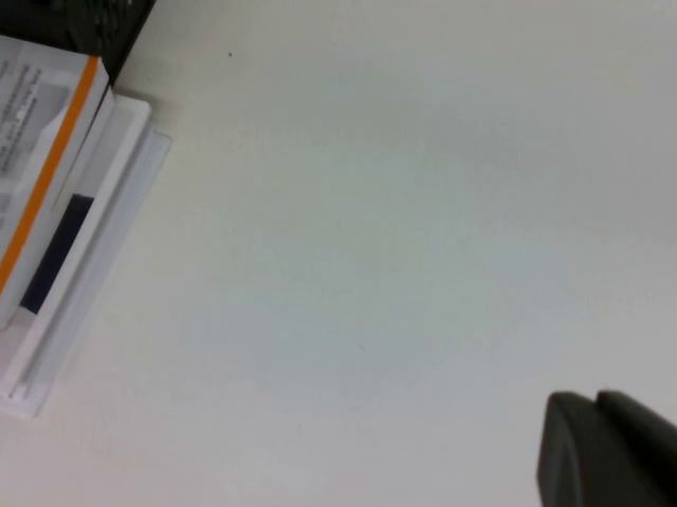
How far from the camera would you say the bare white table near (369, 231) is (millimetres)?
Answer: 452mm
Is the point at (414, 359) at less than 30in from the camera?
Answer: Yep
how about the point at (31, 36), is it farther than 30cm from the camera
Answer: Yep
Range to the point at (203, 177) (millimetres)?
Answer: 457mm
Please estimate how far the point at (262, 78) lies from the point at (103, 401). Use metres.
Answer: 0.261m
